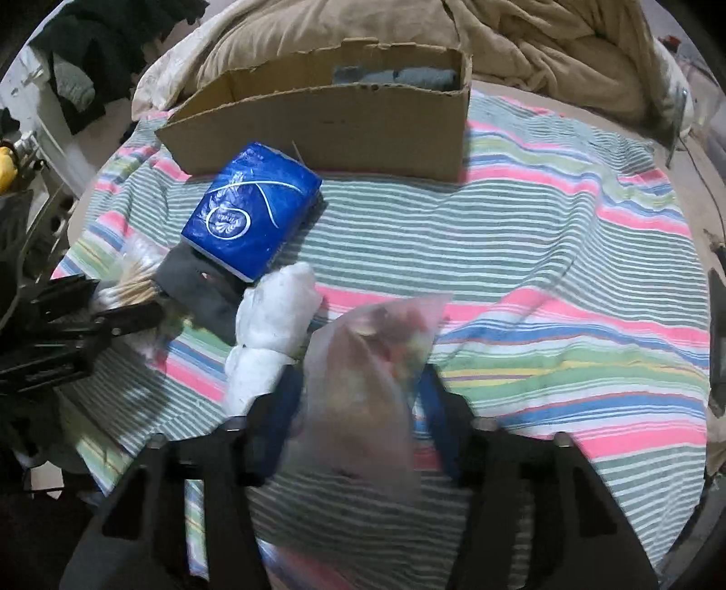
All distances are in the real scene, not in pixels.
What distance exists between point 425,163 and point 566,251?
9.9 centimetres

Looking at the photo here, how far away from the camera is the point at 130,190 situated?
0.20 meters

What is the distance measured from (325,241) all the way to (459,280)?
0.266 feet

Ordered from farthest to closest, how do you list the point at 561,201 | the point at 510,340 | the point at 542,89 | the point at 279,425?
the point at 542,89 → the point at 561,201 → the point at 510,340 → the point at 279,425

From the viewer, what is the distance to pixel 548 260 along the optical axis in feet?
0.41

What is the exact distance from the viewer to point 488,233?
5.68 inches

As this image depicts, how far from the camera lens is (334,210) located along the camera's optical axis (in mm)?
171

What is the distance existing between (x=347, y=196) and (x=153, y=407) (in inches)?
7.83

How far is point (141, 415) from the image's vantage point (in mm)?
140

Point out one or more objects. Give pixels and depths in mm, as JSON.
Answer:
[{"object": "striped sheet", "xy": [566, 253], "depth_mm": 120}, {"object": "open cardboard box", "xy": [327, 127], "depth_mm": 148}, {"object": "blue tissue pack", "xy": [252, 218], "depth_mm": 142}, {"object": "rolled white sock", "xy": [272, 327], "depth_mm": 125}]

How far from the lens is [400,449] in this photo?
10.0 centimetres

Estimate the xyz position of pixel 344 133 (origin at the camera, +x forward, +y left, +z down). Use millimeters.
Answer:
(150, 9, -100)

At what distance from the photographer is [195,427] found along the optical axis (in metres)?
0.14

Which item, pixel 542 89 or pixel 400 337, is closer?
pixel 400 337

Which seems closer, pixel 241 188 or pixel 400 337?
pixel 400 337

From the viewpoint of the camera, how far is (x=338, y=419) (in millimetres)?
109

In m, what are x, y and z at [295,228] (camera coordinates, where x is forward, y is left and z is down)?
(0.159, 0.037, -0.041)

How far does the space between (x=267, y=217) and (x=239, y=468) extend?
125mm
